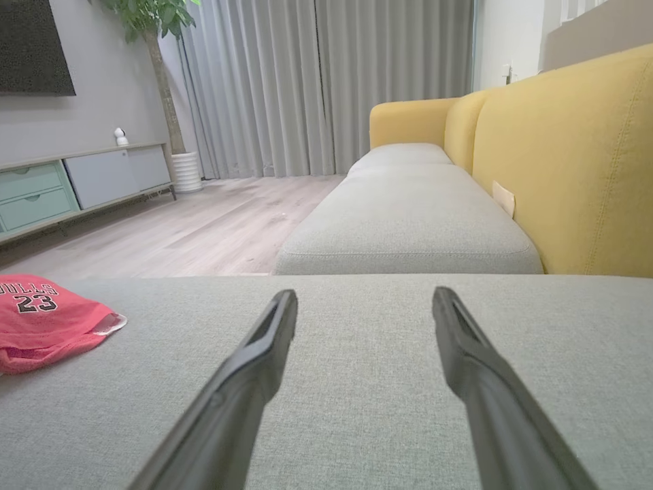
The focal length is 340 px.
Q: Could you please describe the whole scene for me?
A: This looks like a living room seen from just above a grey sofa cushion, with a yellow backrest along the right side and a piece of red fabric on the left. Across the pale wooden floor there is a low cabinet beneath a dark screen, with a tall potted plant beside it. Long grey curtains cover the far end of the room.
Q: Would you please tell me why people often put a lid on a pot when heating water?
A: A lid keeps heat and steam in, so the water boils sooner and less energy is wasted.
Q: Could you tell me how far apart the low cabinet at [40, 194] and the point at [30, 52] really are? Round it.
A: 1.0m.
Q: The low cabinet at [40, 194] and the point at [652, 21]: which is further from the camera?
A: The low cabinet at [40, 194].
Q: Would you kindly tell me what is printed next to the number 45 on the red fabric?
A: The number on the red fabric is actually 23, and the partly visible lettering above it appears to read "BULLS".
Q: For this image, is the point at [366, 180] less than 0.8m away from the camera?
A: No.
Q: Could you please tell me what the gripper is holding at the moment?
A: Nothing; it's open and empty.
